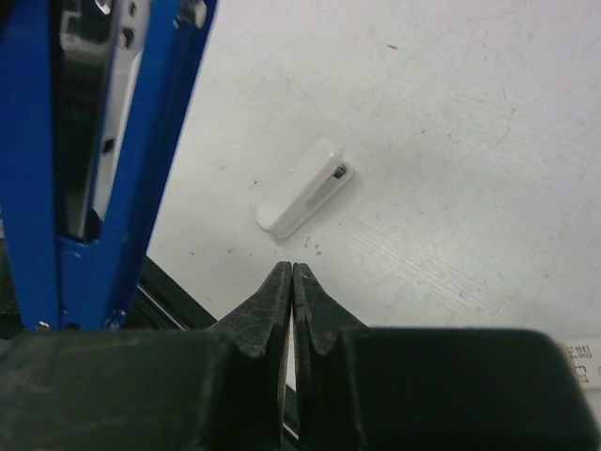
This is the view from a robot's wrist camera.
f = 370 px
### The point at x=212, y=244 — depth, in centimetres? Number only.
40.8

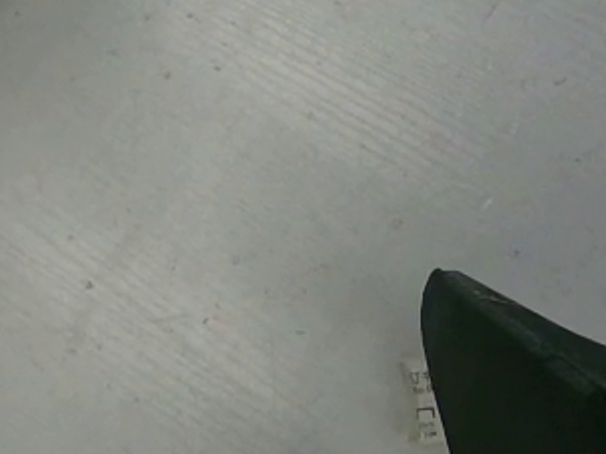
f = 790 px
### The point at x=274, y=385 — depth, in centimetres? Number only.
30.3

